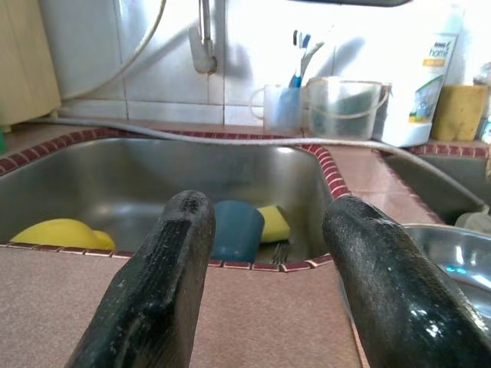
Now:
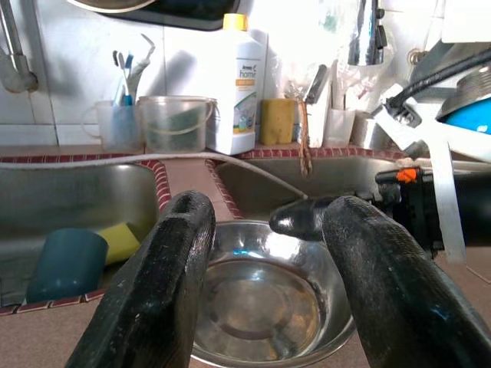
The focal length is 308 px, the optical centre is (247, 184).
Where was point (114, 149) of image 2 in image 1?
[275, 131]
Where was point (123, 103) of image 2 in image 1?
[292, 85]
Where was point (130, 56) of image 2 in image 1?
[308, 36]
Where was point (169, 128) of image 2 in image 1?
[340, 111]
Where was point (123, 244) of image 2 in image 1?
[274, 226]
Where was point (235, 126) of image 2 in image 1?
[411, 114]
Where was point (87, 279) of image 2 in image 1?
[247, 252]
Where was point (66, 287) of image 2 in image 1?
[229, 255]
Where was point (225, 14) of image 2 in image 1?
out of view
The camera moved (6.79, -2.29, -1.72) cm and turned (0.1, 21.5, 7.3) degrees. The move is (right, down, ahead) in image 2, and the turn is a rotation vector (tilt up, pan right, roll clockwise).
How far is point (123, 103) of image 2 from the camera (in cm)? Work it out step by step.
Same point in image 1: (292, 85)
Lens distortion: small
Without the rotation = (292, 85) rotated by (-0.1, -21.5, -7.3) degrees = (162, 86)
Disparity in x = 162 − 123 = 39 px
Pixels from centre = 162 − 247 = -85 px
Depth = (focal length × move right − pixels from centre × move ahead) ÷ disparity = (308 × 6.79 − (-85) × (-1.72)) ÷ 39 = (2091.32 − 146.2) ÷ 39 = 1945.12 ÷ 39 = 49.9 cm
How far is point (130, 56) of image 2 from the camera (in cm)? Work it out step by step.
Same point in image 1: (308, 36)
Lens distortion: small
Without the rotation = (308, 36) rotated by (-0.1, -21.5, -7.3) degrees = (172, 36)
Disparity in x = 172 − 130 = 42 px
Pixels from centre = 172 − 247 = -75 px
Depth = (focal length × move right − pixels from centre × move ahead) ÷ disparity = (308 × 6.79 − (-75) × (-1.72)) ÷ 42 = (2091.32 − 129) ÷ 42 = 1962.32 ÷ 42 = 46.7 cm
